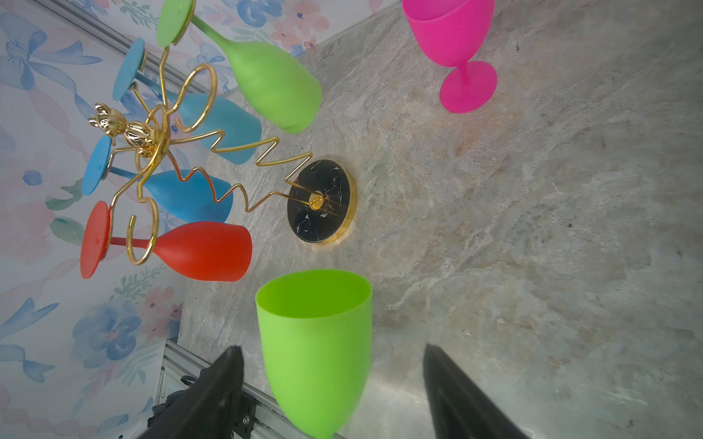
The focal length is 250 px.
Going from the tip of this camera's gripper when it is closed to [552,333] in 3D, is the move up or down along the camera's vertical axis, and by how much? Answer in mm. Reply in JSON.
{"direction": "down", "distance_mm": 68}

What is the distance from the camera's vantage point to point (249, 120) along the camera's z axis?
382mm

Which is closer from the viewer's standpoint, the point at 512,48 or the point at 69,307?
the point at 512,48

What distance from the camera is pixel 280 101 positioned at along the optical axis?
0.977 ft

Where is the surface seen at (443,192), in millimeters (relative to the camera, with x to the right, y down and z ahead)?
(163, -37, 361)

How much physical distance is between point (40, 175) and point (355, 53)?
0.712 meters

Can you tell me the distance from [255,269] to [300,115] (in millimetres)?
365

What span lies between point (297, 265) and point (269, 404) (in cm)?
25.4

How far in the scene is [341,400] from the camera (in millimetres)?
154

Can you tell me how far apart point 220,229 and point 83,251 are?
0.454 ft

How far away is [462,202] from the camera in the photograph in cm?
34.5

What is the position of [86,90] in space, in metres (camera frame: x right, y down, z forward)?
(-0.598, -0.295, 0.598)

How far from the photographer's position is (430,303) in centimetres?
34.7

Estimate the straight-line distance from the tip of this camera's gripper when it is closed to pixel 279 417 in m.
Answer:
0.478

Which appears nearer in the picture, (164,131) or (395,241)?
(164,131)

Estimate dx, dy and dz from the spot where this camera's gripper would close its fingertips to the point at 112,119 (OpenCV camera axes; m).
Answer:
(-0.197, -0.136, 0.128)

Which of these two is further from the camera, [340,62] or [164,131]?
[340,62]

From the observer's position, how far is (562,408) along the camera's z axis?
0.849ft

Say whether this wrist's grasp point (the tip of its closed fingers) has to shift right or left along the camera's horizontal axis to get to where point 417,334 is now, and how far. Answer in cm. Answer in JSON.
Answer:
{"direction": "right", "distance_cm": 12.2}

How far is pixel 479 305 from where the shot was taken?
1.031 ft

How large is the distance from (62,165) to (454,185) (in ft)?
2.676

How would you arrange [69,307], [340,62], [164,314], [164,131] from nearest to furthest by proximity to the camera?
1. [164,131]
2. [340,62]
3. [69,307]
4. [164,314]

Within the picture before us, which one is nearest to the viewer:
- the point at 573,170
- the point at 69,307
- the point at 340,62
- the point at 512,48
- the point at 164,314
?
the point at 573,170

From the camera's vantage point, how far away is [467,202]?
0.342 m

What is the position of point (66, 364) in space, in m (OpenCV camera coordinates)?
(-0.606, 0.310, 0.558)

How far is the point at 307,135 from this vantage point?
0.540m

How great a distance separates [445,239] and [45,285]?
0.807 meters
